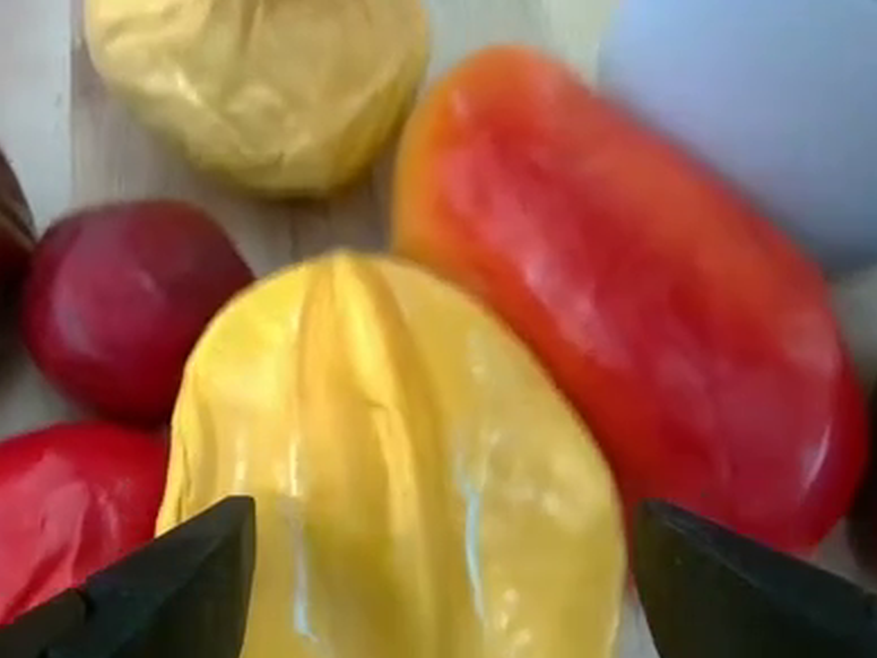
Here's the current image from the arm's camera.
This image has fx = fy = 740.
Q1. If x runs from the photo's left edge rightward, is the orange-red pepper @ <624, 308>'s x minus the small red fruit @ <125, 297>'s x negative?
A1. no

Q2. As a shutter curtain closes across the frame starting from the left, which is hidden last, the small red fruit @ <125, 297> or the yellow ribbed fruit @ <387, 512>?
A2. the yellow ribbed fruit

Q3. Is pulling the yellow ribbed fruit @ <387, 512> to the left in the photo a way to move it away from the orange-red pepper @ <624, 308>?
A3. yes

